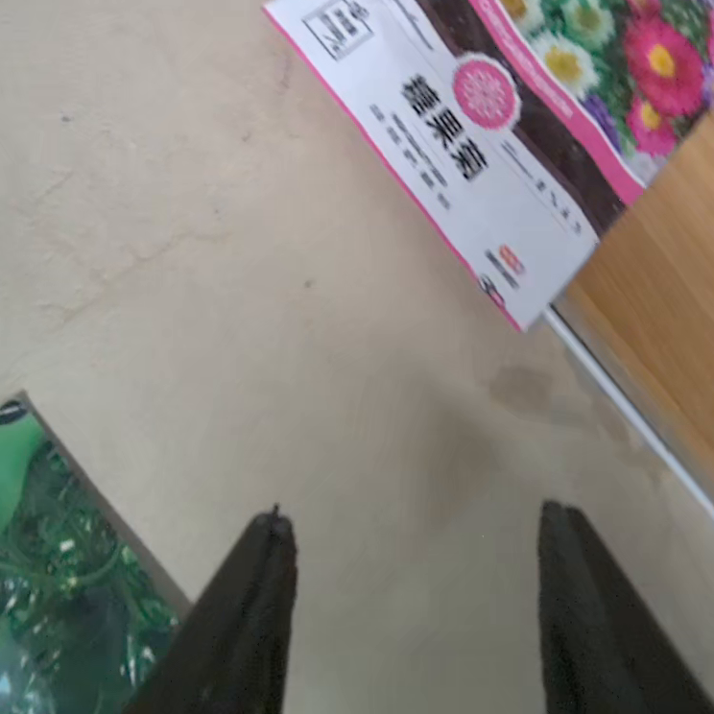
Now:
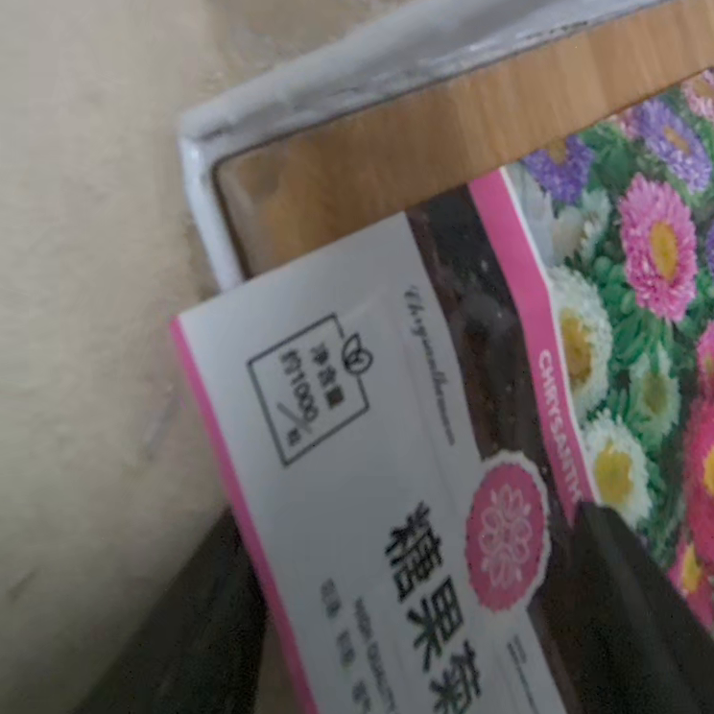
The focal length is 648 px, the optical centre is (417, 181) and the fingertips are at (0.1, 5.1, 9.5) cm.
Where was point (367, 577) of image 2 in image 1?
[395, 104]
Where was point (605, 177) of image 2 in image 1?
out of view
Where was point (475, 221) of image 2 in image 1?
out of view
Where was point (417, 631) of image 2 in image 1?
[434, 131]
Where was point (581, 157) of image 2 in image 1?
out of view
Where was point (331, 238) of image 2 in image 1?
out of view
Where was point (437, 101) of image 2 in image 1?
out of view
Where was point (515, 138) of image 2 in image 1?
out of view
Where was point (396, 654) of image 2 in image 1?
[425, 140]
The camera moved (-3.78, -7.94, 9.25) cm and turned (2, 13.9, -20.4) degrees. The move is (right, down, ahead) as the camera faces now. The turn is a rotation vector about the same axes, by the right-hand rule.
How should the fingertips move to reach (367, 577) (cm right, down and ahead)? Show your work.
Match in image 1: (395, 104)
Lens distortion: small
Without the rotation = (395, 104) rotated by (-2, -13.9, 20.4) degrees = (263, 93)
Shift in y = 93 − 577 = -484 px
Pixels from centre = 93 − 181 = -88 px
Depth = (focal length × move down − pixels from centre × move ahead) / shift = (648 × (-7.94) − (-88) × 9.25) / (-484) = (-5145.12 − (-814)) / (-484) = -4331.12 / (-484) = 8.9 cm
Right of the camera ≈ -0.7 cm
Down from the camera ≈ 5.1 cm
Offset = (right, down, depth) − fingertips = (-0.7, 5.1, 8.9) − (0.1, 5.1, 9.5) = (-0.8, 0.0, -0.6) cm
Would closing now pinch that exact spot? yes
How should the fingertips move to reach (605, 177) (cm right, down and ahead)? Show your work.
Match in image 1: out of view, so can't triangulate
Depth ≈ 15.0 cm
Right of the camera = (x − centre x) × depth / focal length = (605 − 417) × 15.0 / 648 = 4.4 cm
Down from the camera = (y − centre y) × depth / focal length = (177 − 181) × 15.0 / 648 = -0.1 cm
Offset = (right, down, depth) − fingertips = (4.4, -0.1, 15.0) − (0.1, 5.1, 9.5) = (4.3, -5.2, 5.5) cm
Would closing now pinch that exact spot? no
